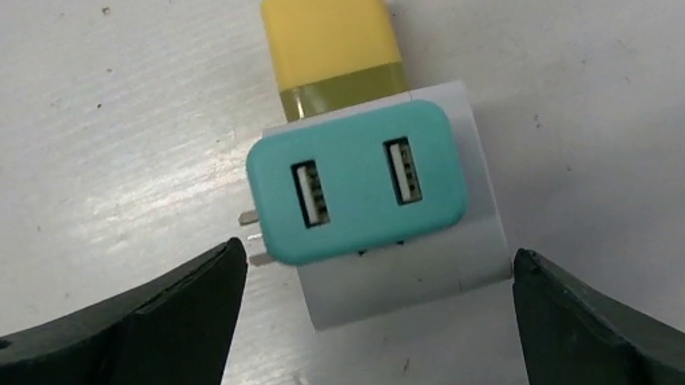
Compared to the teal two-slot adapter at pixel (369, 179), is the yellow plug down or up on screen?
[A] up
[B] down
A

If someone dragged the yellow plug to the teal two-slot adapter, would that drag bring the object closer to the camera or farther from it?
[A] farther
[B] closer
B

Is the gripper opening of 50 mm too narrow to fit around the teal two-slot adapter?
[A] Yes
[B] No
B

